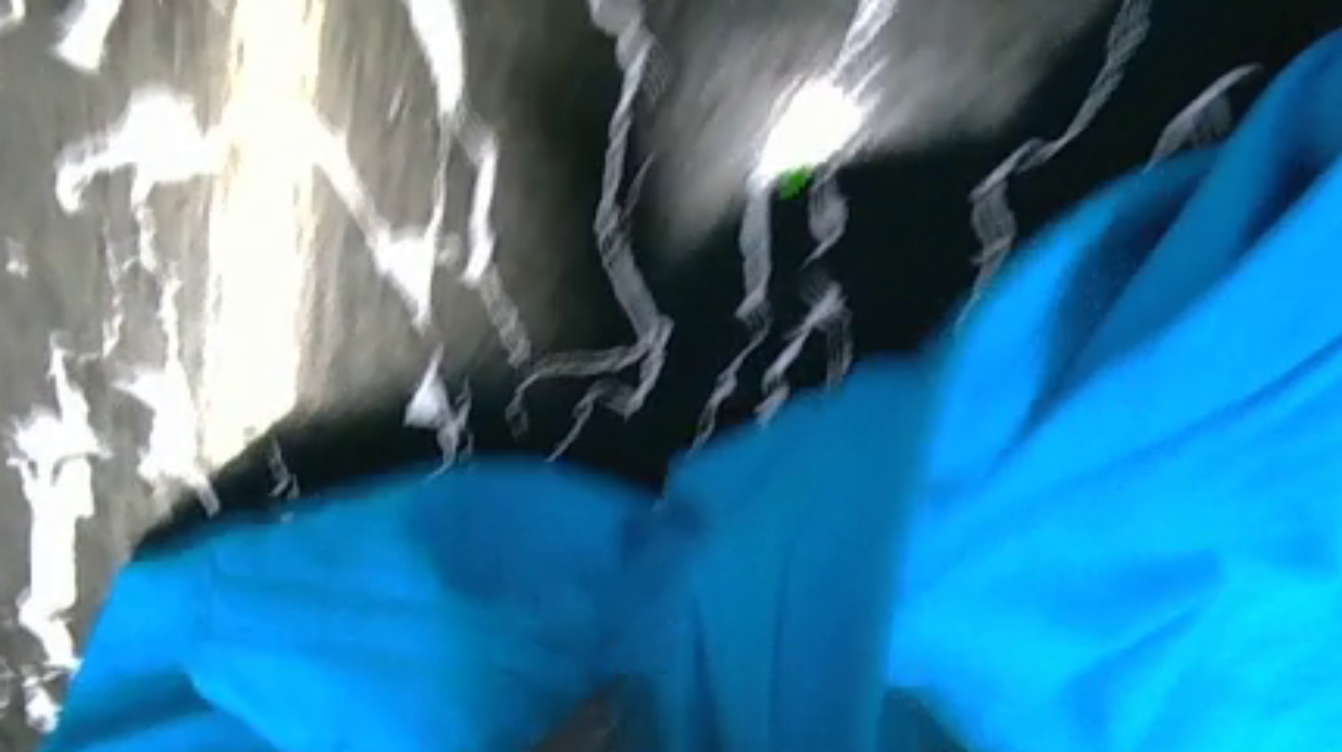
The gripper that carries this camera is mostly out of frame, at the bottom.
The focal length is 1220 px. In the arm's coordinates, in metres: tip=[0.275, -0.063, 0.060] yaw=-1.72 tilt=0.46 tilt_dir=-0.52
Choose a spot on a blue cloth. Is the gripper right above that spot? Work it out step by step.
Blue cloth: pixel (1312, 535)
Where the gripper would land: (756, 718)
Gap right in the picture ≈ 0.084 m
Gap up in the picture ≈ 0.012 m
Picture right, in the arm's axes = (cos(yaw), sin(yaw)) = (cos(-1.72), sin(-1.72)) = (-0.149, -0.989)
Picture up, in the arm's axes = (-sin(yaw), cos(yaw)) = (0.989, -0.149)
Move = gap right × picture right + gap up × picture up = 0.084 × (-0.149, -0.989) + 0.012 × (0.989, -0.149) = (-0.001, -0.085) m
Goal = tip + move = (0.275, -0.063) + (-0.001, -0.085) = (0.274, -0.148) m
Distance to move = √((-0.001)² + (-0.085)²) = 0.085 m
Lined up (within 0.02 m)? 0.085 ≥ 0.02, so no
